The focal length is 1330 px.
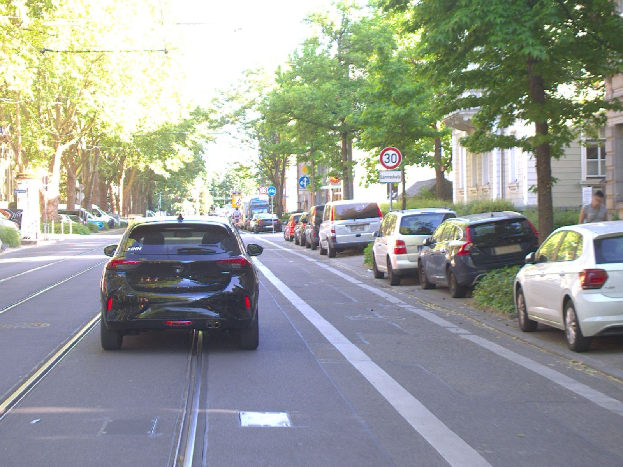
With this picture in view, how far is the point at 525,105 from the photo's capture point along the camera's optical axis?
2053 centimetres

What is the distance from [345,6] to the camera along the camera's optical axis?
51.4 m

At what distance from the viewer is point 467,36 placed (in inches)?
715

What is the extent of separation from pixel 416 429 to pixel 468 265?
573 inches

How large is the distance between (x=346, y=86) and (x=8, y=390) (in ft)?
129

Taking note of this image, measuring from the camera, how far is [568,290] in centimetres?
1573

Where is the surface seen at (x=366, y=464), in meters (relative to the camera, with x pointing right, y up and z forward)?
(0.34, -1.41, 8.20)

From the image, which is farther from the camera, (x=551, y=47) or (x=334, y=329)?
(x=551, y=47)

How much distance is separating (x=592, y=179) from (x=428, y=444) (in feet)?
124

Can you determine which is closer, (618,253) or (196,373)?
(196,373)

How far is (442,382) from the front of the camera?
1231 cm

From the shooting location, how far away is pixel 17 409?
10352mm

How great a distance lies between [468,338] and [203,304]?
5068 millimetres

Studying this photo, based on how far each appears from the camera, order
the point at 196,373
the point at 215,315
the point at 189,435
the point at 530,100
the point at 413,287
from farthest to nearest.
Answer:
1. the point at 413,287
2. the point at 530,100
3. the point at 215,315
4. the point at 196,373
5. the point at 189,435

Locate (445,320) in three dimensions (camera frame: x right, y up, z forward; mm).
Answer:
(1980, -1287, 19773)

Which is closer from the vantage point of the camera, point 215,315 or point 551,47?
point 215,315

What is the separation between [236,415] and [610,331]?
20.0ft

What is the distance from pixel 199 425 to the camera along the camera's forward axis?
9765mm

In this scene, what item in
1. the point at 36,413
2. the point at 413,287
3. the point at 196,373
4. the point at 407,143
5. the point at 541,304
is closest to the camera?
the point at 36,413

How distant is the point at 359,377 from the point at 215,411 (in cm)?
265

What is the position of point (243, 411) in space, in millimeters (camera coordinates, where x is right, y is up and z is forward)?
(-517, -1344, 10122)

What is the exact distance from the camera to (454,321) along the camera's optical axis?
65.2ft

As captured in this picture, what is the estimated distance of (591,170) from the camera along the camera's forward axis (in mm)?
45460
